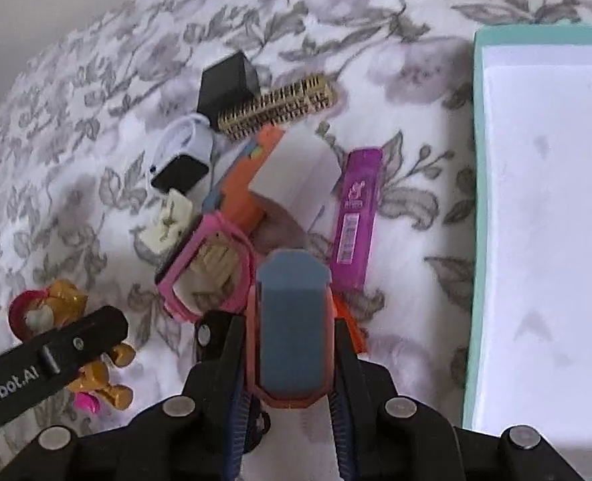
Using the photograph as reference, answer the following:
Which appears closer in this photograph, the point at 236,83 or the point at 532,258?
the point at 532,258

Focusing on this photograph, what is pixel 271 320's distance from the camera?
99 mm

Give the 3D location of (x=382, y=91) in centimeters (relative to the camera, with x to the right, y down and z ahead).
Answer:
(5.5, -9.2, 24.0)

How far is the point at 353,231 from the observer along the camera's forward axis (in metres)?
0.202

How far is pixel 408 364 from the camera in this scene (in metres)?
0.175

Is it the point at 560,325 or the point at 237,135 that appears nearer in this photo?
the point at 560,325

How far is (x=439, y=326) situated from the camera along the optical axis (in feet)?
0.578

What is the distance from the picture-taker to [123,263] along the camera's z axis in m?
0.277

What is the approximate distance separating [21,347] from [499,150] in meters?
0.222

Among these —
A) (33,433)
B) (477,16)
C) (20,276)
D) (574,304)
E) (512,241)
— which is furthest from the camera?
(20,276)

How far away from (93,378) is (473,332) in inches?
6.04

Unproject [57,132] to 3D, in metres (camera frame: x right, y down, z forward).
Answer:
(-0.285, -0.127, 0.421)

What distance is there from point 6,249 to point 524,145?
47.8cm

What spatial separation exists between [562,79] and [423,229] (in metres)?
0.125

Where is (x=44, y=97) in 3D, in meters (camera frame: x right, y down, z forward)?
(-0.372, -0.208, 0.500)

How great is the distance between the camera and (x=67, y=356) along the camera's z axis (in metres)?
0.111

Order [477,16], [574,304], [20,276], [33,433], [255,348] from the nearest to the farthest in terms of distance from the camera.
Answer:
[255,348] < [574,304] < [477,16] < [33,433] < [20,276]

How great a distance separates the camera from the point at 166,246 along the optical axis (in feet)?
0.678

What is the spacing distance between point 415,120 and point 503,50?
0.227 ft

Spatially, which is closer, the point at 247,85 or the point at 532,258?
the point at 532,258

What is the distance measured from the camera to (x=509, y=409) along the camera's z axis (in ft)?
0.480

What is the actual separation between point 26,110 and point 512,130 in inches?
25.47

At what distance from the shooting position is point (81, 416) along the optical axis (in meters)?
0.239
